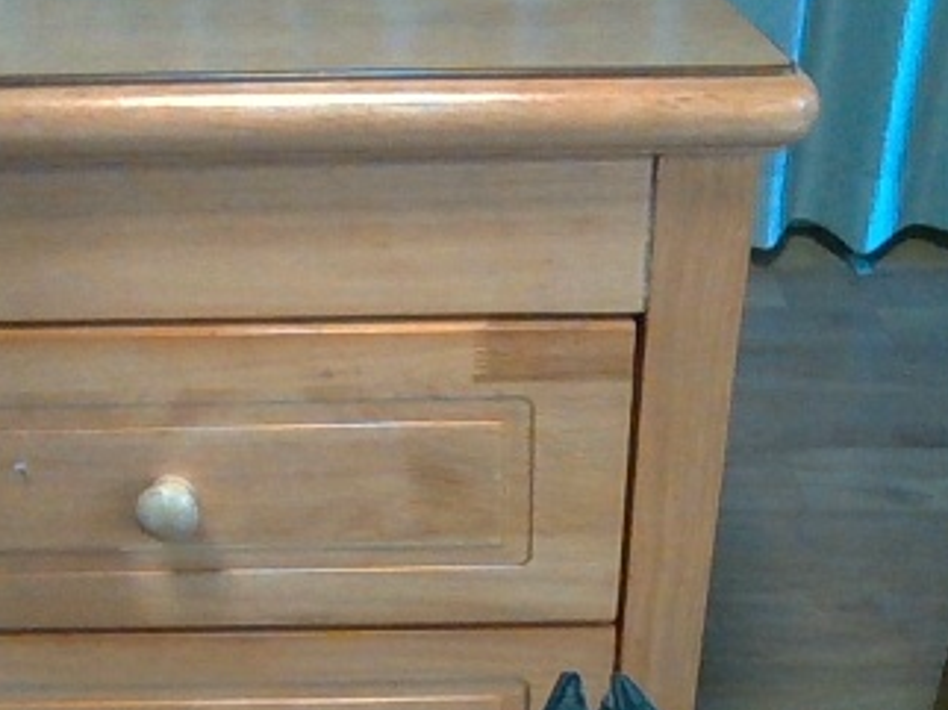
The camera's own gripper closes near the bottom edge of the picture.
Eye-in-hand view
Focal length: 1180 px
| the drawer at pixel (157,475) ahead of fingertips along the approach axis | 328 millimetres |
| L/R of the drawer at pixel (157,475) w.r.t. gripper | Left |
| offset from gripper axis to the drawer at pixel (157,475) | Left 136 millimetres, then down 181 millimetres |
